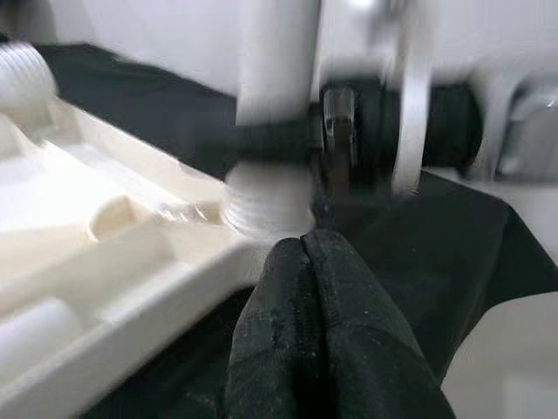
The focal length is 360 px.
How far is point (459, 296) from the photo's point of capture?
0.847 ft

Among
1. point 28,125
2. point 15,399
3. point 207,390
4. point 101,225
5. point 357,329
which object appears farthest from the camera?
point 28,125

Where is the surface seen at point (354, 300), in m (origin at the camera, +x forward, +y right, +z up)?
(0.064, 0.013, -0.016)

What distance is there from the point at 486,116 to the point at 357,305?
126 millimetres

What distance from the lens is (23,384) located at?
13.4cm

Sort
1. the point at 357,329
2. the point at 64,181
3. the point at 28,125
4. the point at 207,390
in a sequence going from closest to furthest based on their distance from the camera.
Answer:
1. the point at 357,329
2. the point at 207,390
3. the point at 64,181
4. the point at 28,125

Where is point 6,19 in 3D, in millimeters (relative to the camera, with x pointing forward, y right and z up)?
(906, -709, 487)

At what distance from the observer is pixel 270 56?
0.161m

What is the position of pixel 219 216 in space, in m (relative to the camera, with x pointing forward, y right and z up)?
(0.221, -0.040, -0.004)

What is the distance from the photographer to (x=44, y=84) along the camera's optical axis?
357 millimetres

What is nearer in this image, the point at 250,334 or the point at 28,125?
the point at 250,334

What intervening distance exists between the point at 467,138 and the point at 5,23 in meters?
1.189

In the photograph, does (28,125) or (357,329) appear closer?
(357,329)

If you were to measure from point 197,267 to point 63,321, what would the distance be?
6.9 cm

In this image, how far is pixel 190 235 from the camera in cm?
22.4

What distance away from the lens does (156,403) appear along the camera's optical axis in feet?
0.546

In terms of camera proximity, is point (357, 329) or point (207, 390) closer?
point (357, 329)

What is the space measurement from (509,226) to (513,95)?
253 mm

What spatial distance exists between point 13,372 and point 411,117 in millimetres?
206

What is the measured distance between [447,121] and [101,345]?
18.1 centimetres

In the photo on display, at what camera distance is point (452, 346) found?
0.734ft

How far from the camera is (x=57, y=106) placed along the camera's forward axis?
1.221ft

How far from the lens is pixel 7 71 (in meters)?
0.336
